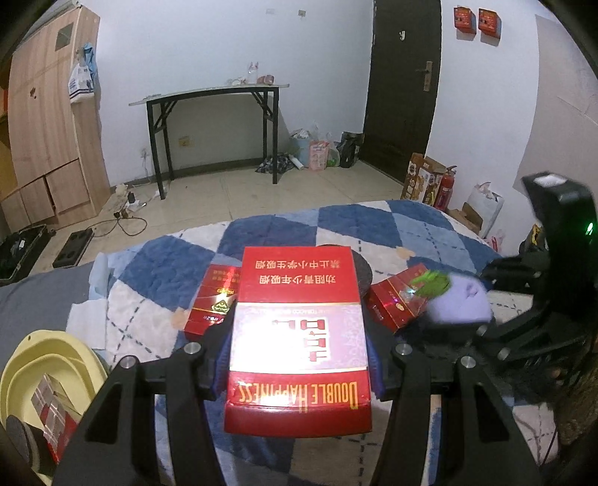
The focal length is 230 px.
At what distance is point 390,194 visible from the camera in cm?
167.3

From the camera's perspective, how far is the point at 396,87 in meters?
1.540

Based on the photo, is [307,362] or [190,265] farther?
[190,265]

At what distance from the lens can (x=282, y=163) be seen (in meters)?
1.845

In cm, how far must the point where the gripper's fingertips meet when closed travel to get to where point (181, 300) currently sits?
16.4

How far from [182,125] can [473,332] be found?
1.992 metres

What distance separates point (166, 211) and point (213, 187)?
1.362 feet

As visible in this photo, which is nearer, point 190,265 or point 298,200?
point 190,265

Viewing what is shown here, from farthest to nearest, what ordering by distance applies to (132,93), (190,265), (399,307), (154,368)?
(132,93), (190,265), (399,307), (154,368)

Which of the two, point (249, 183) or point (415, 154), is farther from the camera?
point (249, 183)

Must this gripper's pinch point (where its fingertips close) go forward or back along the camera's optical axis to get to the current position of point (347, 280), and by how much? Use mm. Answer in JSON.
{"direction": "back", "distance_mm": 36}

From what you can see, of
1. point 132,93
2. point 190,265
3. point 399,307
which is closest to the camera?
point 399,307

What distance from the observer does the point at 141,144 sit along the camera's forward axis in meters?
1.410

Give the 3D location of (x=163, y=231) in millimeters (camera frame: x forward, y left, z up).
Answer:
(1104, 729, 71)

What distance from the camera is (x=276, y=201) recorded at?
1441mm

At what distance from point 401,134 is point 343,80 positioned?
75.5 centimetres

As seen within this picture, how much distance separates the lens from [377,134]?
1.942 m

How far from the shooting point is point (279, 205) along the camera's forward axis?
1406mm

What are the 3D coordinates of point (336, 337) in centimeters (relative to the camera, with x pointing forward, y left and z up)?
(8.0, -1.5, -3.5)

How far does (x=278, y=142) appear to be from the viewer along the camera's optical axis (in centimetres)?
191.2

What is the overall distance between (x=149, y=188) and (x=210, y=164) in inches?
22.09

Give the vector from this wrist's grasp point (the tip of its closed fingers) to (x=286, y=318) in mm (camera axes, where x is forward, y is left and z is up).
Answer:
(-46, 4, 6)

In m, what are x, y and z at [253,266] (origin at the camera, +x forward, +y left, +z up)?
(0.100, 0.019, -0.010)

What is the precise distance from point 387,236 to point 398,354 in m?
0.291

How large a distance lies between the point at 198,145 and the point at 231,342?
1.948 metres

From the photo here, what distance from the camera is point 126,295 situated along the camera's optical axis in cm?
22.0

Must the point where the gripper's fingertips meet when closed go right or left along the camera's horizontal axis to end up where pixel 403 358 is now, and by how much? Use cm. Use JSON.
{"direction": "right", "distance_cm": 3.7}
